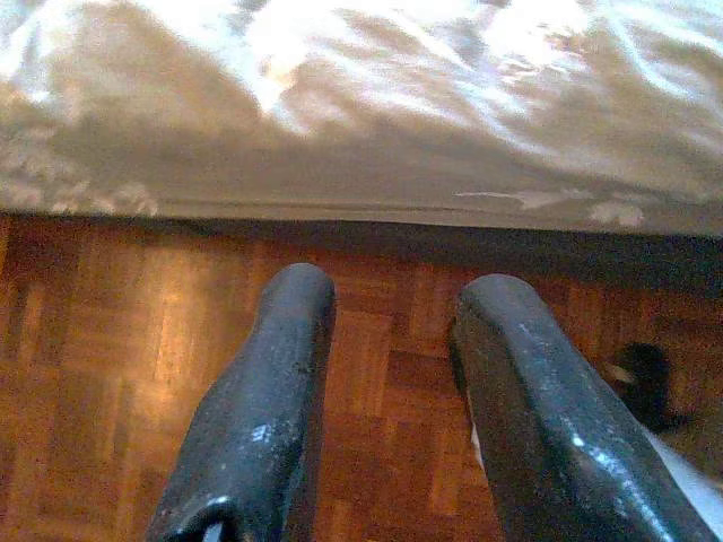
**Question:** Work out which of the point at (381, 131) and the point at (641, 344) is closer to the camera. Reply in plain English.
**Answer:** The point at (381, 131) is closer to the camera.

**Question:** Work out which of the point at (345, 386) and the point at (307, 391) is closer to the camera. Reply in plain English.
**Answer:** The point at (307, 391) is closer to the camera.

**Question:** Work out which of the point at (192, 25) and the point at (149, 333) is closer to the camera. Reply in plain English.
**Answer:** The point at (192, 25) is closer to the camera.

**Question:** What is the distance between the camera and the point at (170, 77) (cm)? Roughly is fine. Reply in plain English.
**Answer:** 26 cm.

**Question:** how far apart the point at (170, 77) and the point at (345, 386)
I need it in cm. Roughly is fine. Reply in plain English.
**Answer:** The distance is about 53 cm.

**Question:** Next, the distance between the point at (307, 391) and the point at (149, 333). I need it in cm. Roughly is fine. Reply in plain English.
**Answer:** Close to 73 cm.

